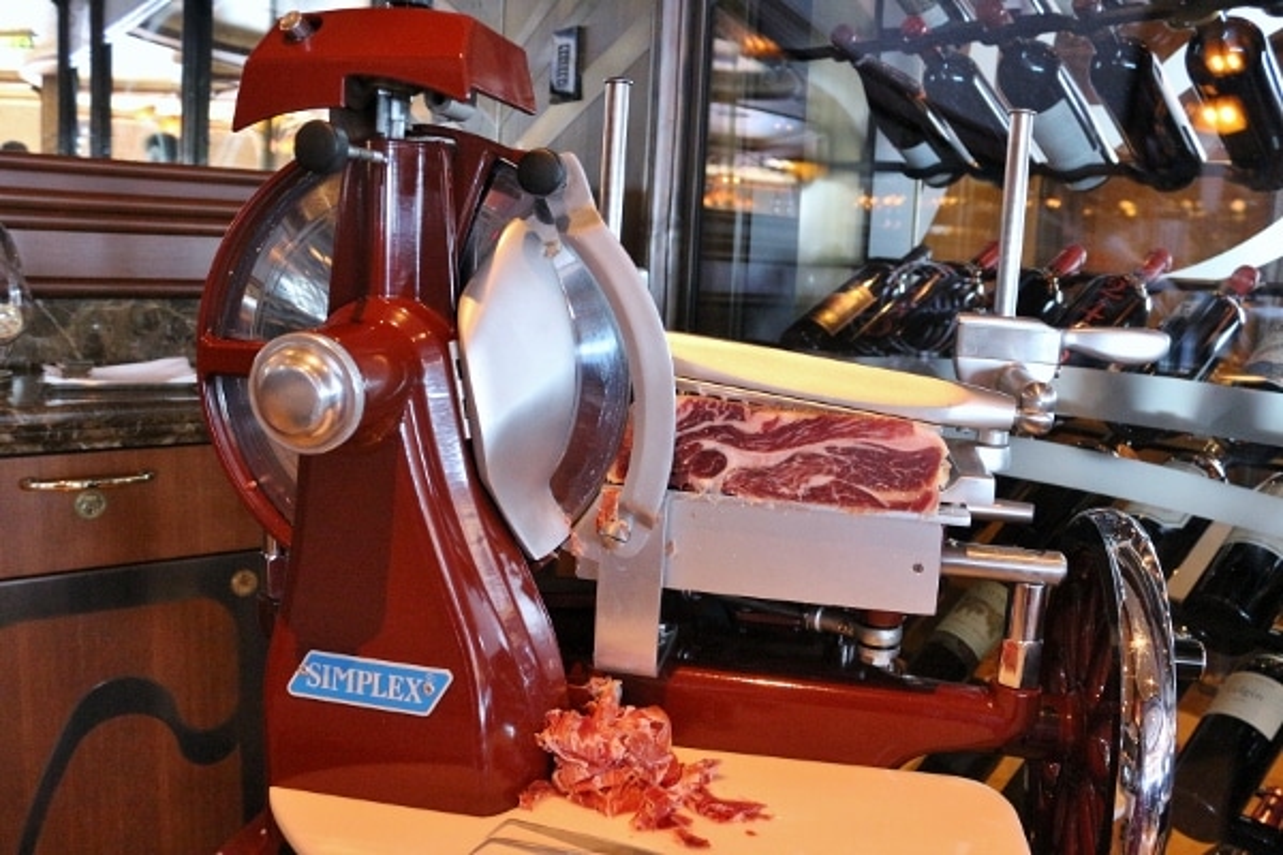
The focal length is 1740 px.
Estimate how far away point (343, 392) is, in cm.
109.9
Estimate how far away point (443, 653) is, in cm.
120.0
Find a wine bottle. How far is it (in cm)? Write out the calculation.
Location: (965, 103)
Endpoints: (911, 18), (1006, 169)
Size in the image = sqrt((1006 - 911)**2 + (169 - 18)**2) = 178 px
True size ~ 23.0 cm
Distance = focal length * true size / size in the image = 1740 * 23.0 / 178 = 224.8 cm
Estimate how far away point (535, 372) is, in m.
1.240
